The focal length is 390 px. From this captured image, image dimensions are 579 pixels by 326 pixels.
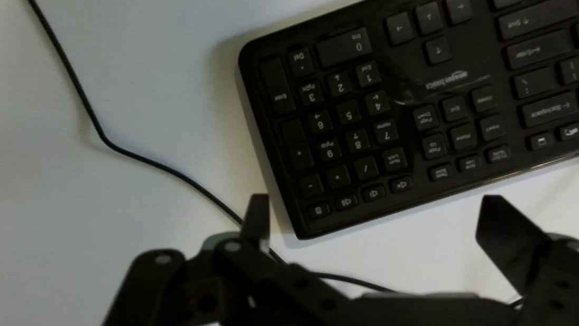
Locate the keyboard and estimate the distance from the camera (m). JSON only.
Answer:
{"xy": [449, 61], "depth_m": 0.242}

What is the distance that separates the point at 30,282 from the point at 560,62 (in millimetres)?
404

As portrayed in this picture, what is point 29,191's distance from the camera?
288 mm

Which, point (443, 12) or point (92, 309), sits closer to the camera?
point (443, 12)

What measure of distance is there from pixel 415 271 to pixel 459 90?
0.445ft

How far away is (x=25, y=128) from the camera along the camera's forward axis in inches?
10.95

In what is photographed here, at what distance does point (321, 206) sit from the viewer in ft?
0.844

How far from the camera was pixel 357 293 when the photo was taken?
0.294 m

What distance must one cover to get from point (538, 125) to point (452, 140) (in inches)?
2.20

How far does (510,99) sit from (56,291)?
1.165 feet

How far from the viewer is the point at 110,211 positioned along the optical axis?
0.946ft

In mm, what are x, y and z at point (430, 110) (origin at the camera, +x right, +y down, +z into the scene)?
(90, -33, 245)

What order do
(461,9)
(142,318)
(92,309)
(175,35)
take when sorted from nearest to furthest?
(142,318) → (461,9) → (175,35) → (92,309)

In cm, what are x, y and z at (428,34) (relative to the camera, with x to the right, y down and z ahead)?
(8.6, -8.0, 23.9)

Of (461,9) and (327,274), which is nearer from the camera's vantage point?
(461,9)

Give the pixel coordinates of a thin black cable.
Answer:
[168, 170]

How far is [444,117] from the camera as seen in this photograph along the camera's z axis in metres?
0.245

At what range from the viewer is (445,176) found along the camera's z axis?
0.821 feet

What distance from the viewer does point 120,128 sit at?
275mm
